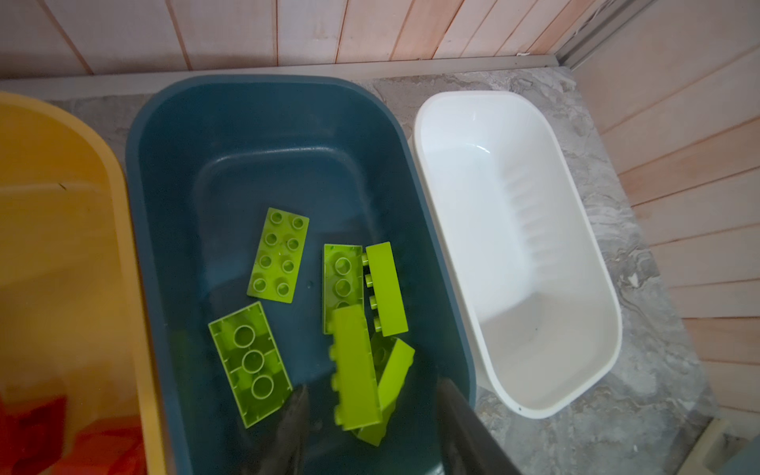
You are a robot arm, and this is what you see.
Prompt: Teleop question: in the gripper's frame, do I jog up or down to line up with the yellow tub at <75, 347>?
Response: Move down.

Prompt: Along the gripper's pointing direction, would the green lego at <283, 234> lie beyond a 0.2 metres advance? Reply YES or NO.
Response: NO

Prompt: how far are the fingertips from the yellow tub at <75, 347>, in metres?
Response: I'd put it at 0.185 metres.

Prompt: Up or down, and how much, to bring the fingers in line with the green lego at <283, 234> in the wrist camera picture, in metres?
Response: Roughly 0.002 metres up.

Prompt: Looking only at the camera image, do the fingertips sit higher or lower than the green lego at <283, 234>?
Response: The fingertips are lower in the camera image.

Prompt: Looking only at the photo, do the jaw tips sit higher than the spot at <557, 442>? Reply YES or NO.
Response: YES.

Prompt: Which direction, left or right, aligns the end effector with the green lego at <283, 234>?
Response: That's left.

